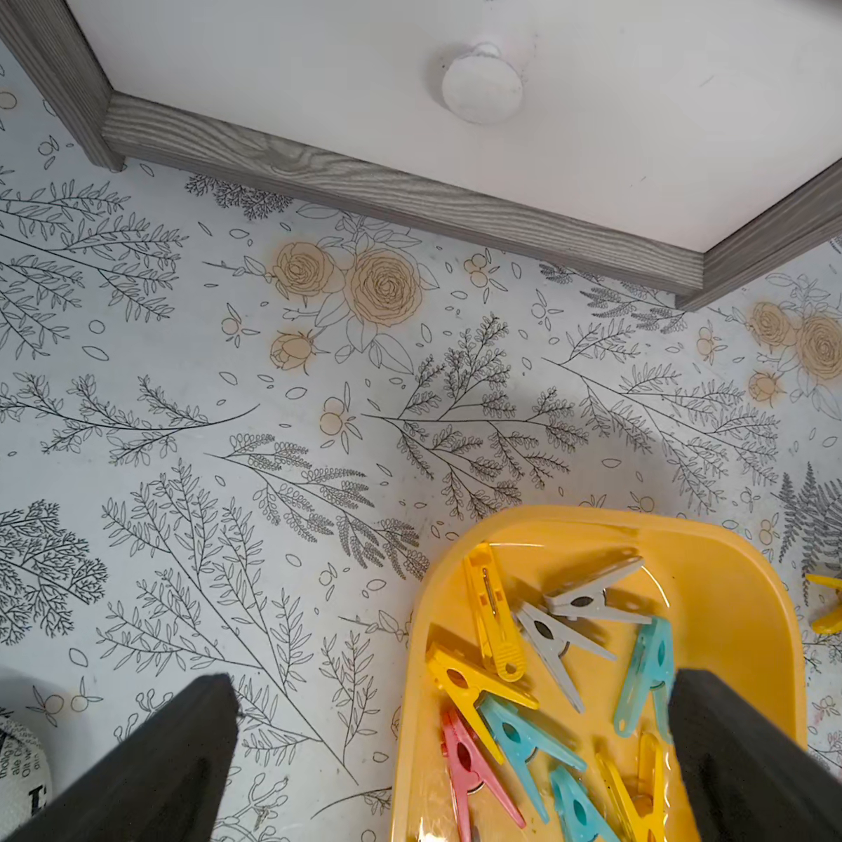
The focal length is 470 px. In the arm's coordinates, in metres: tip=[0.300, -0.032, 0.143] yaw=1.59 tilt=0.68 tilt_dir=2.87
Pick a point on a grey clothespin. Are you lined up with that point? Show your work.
Grey clothespin: pixel (546, 633)
Where the gripper would land if it went straight down: (383, 590)
Error right in the image ~ 0.082 m
Error up in the image ~ -0.023 m
Image right, in the arm's axes = (cos(yaw), sin(yaw)) = (cos(1.59), sin(1.59)) = (-0.019, 1.000)
Image up, in the arm's axes = (-sin(yaw), cos(yaw)) = (-1.000, -0.019)
Move = error right * image right + error up * image up = 0.082 * (-0.019, 1.000) + (-0.023) * (-1.000, -0.019) = (0.021, 0.082) m
New position = tip + move = (0.300, -0.032) + (0.021, 0.082) = (0.321, 0.050) m
Length of the move = sqrt(0.021**2 + 0.082**2) = 0.085 m
Lined up (within 0.02 m)? 0.085 >= 0.02, so no
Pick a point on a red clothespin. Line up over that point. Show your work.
Red clothespin: pixel (467, 764)
Where the gripper would land if it went straight down: (383, 590)
Error right in the image ~ 0.038 m
Error up in the image ~ -0.071 m
Image right, in the arm's axes = (cos(yaw), sin(yaw)) = (cos(1.59), sin(1.59)) = (-0.019, 1.000)
Image up, in the arm's axes = (-sin(yaw), cos(yaw)) = (-1.000, -0.019)
Move = error right * image right + error up * image up = 0.038 * (-0.019, 1.000) + (-0.071) * (-1.000, -0.019) = (0.070, 0.039) m
New position = tip + move = (0.300, -0.032) + (0.070, 0.039) = (0.370, 0.007) m
Length of the move = sqrt(0.070**2 + 0.039**2) = 0.080 m
Lined up already (within 0.02 m)? 0.080 >= 0.02, so no
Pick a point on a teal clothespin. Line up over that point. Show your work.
Teal clothespin: pixel (584, 814)
Where the gripper would land if it went straight down: (383, 590)
Error right in the image ~ 0.093 m
Error up in the image ~ -0.096 m
Image right, in the arm's axes = (cos(yaw), sin(yaw)) = (cos(1.59), sin(1.59)) = (-0.019, 1.000)
Image up, in the arm's axes = (-sin(yaw), cos(yaw)) = (-1.000, -0.019)
Move = error right * image right + error up * image up = 0.093 * (-0.019, 1.000) + (-0.096) * (-1.000, -0.019) = (0.094, 0.095) m
New position = tip + move = (0.300, -0.032) + (0.094, 0.095) = (0.394, 0.063) m
Length of the move = sqrt(0.094**2 + 0.095**2) = 0.134 m
Lined up already (within 0.02 m)? 0.134 >= 0.02, so no
